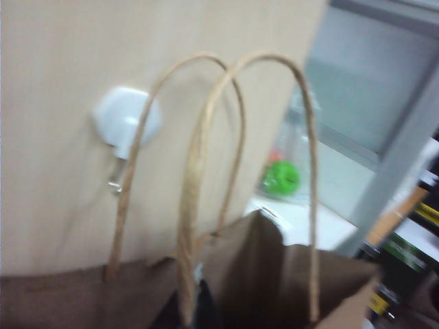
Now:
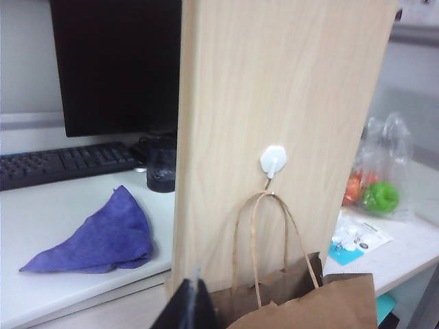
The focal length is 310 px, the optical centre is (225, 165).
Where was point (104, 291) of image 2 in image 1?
out of view
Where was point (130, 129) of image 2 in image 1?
out of view
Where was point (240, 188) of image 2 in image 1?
[44, 179]
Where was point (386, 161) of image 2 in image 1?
[292, 137]
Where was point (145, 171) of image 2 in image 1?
out of view
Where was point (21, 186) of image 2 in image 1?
out of view
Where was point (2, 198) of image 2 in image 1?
out of view
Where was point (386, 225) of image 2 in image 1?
[285, 210]
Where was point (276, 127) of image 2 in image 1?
[135, 41]
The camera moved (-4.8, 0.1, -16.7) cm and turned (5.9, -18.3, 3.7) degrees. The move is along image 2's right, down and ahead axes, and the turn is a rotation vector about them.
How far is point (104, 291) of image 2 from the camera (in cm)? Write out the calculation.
Same point in image 1: out of view, so can't triangulate
Estimated depth ≈ 42.8 cm
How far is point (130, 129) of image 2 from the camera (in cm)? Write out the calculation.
Same point in image 1: out of view, so can't triangulate
Estimated depth ≈ 72.7 cm
